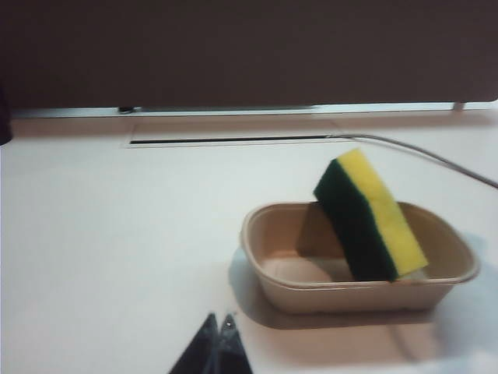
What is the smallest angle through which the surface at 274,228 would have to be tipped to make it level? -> 71 degrees
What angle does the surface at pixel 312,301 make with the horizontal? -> 71 degrees
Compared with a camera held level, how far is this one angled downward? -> 30 degrees
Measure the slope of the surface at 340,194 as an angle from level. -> 87 degrees
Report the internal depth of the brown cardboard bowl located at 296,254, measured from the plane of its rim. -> 1.9 inches
